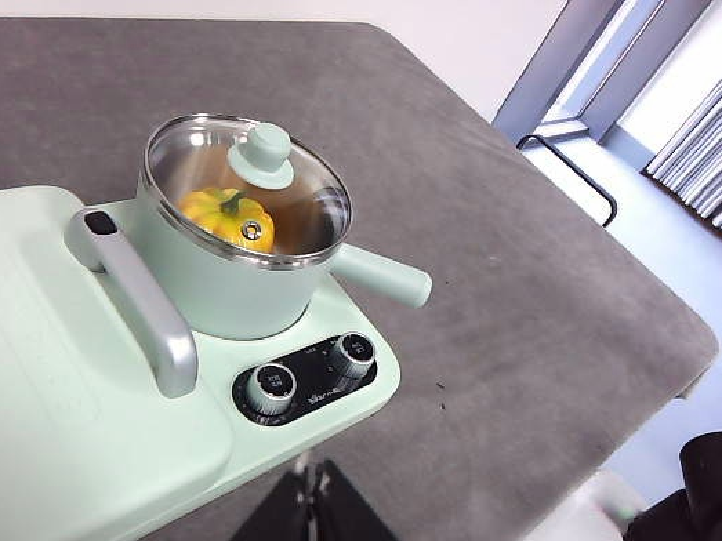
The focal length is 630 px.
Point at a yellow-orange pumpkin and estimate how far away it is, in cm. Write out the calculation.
Location: (229, 220)
Edge pixels: (189, 194), (274, 236)
Size in the image = sqrt((274 - 189)^2 + (236 - 194)^2) = 95 px
True size: about 6.7 cm
Depth = focal length * true size / size in the image = 630 * 6.7 / 95 = 44.4 cm
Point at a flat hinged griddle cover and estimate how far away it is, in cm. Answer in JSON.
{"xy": [0, 359], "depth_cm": 35.9}
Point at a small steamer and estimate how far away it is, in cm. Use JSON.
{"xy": [235, 283], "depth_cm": 42.5}
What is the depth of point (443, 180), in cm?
86.3
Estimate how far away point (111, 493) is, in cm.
33.6
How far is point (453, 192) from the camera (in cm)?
85.1
